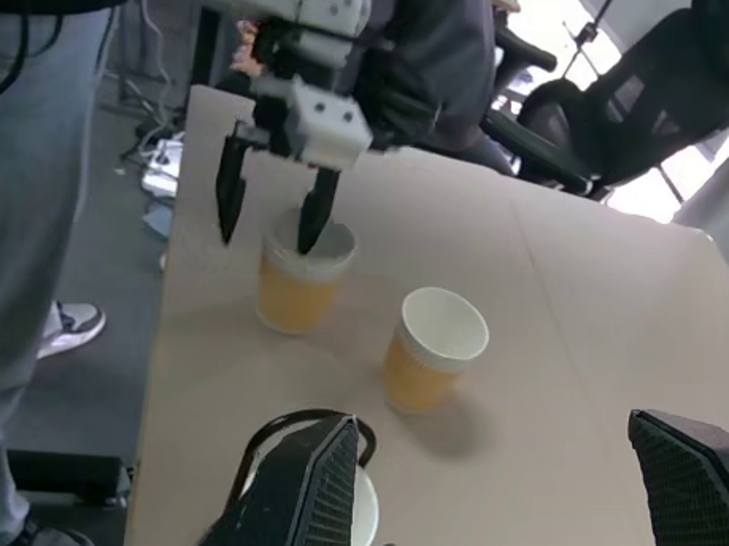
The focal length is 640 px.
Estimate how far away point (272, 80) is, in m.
0.399
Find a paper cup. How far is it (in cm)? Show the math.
Position in the image: (440, 335)
Endpoints: (386, 396), (464, 300)
Size in the image = √((464 - 386)² + (396 - 300)²) = 124 px
Physical size ≈ 10.0 cm
Depth = focal length × physical size / size in the image = 640 × 10.0 / 124 = 51.6 cm
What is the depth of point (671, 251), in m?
0.913
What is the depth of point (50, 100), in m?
0.531
